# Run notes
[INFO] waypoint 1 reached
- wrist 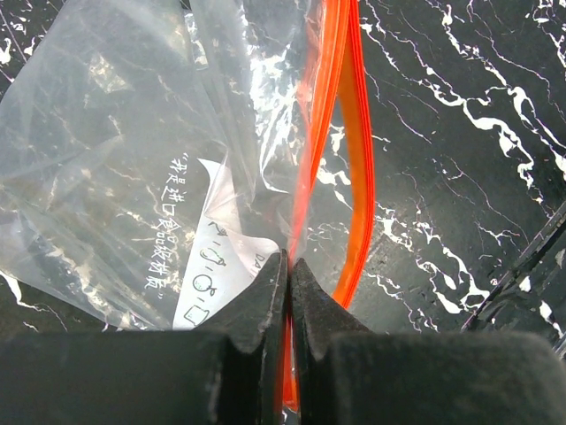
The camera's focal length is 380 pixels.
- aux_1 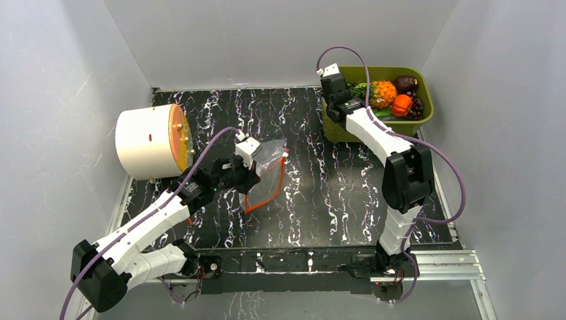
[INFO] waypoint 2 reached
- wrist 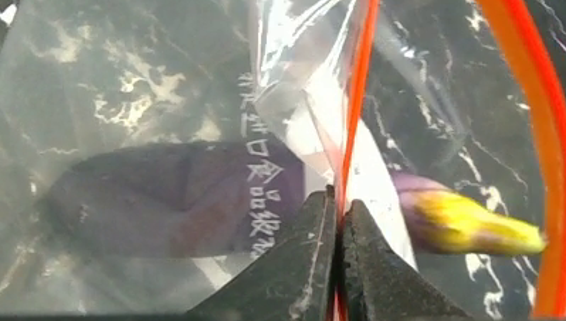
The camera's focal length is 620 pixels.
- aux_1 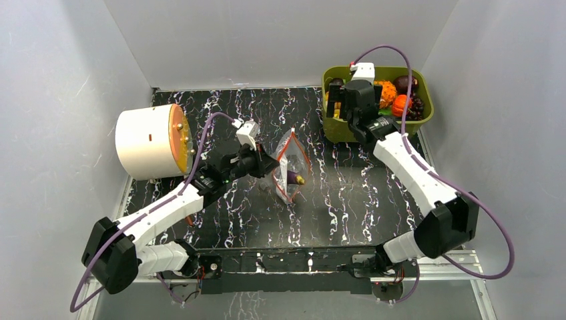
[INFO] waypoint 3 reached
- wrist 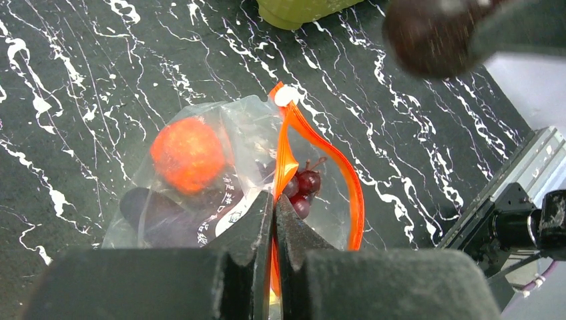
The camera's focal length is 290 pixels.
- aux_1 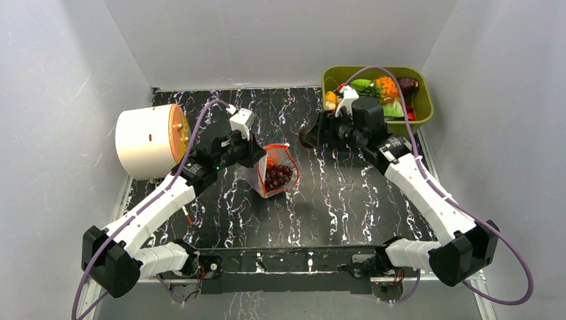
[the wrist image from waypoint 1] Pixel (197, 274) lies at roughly 0.30 meters from the camera.
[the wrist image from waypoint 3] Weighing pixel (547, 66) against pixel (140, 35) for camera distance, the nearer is pixel (140, 35).
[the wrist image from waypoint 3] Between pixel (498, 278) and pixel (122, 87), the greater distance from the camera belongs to pixel (498, 278).
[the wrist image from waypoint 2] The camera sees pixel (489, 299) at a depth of 0.40 meters.
